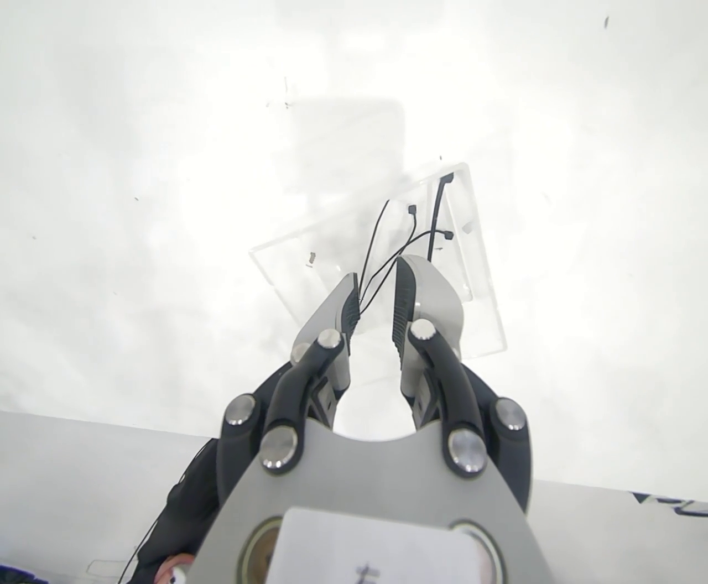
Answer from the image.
<question>What's the camera depth reading for the tray at (481, 299) (m)?</question>
<answer>It's 0.156 m away.</answer>
<question>Which one is more distant from the lens: pixel (92, 400) or pixel (630, 72)?</question>
<answer>I'd go with pixel (92, 400).</answer>
<question>Say the depth of pixel (215, 183). Answer in m.</question>
<answer>It's 0.130 m away.</answer>
